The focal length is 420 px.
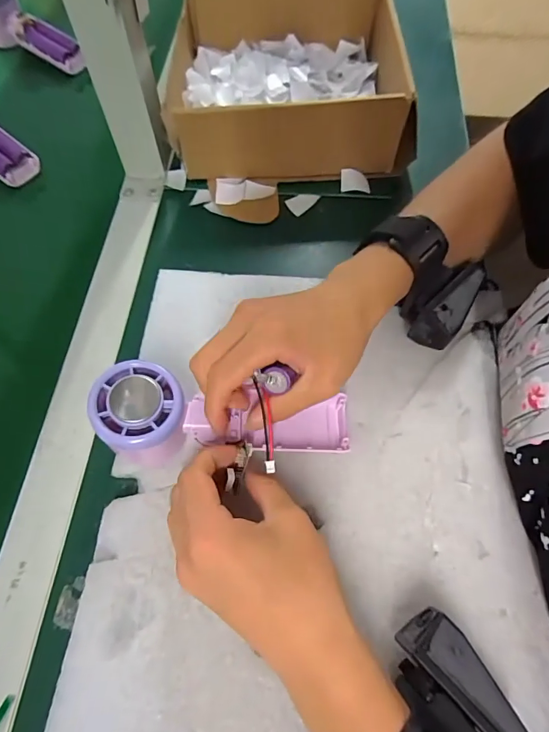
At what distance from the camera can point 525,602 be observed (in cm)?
24.5

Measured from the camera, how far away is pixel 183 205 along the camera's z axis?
1.333 feet

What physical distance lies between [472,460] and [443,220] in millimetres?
181

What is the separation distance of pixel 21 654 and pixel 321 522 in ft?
0.659

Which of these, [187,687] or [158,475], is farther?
[158,475]

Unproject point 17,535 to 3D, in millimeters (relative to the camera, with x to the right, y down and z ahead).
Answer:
(-175, 116, 267)

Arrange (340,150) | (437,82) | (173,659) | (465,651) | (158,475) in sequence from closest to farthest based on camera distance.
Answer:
(465,651)
(173,659)
(158,475)
(340,150)
(437,82)

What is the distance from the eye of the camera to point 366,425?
11.66 inches

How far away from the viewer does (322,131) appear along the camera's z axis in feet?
1.254

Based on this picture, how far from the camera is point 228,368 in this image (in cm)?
24.2

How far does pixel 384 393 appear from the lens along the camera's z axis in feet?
0.997

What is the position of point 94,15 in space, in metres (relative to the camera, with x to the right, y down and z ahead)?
(-0.126, -0.243, 0.302)

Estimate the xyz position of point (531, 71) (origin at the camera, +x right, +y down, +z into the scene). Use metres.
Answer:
(0.386, -0.441, 0.680)

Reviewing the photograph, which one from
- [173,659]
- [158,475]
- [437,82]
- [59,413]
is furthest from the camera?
[437,82]

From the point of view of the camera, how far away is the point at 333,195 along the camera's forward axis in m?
0.412

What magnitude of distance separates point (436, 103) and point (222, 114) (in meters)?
0.334

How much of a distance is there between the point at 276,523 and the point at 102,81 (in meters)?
0.366

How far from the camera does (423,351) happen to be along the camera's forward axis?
316 mm

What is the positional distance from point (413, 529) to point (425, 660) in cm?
7.6

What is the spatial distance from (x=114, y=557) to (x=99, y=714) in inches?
3.21

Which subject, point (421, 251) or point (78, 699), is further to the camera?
point (421, 251)

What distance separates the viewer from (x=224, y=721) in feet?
0.699

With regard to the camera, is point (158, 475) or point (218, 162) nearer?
point (158, 475)
